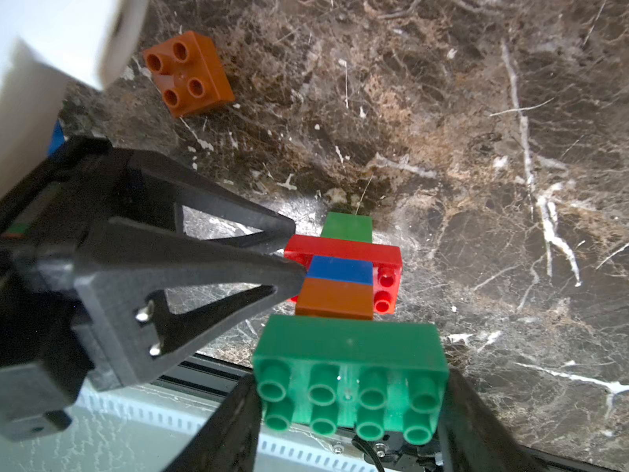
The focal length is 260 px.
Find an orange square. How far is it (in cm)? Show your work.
Pixel: (188, 73)
Opposite edges: (157, 88), (220, 62)
Apparent span = sqrt((220 - 157)**2 + (88 - 62)**2) = 68 px
Actual span ~ 3.7 cm
Depth = focal length * actual span / apparent span = 260 * 3.7 / 68 = 14.1 cm
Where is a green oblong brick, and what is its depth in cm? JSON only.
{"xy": [350, 343], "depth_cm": 9.0}
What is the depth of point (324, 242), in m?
0.151
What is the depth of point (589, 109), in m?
0.156
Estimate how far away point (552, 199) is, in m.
0.179
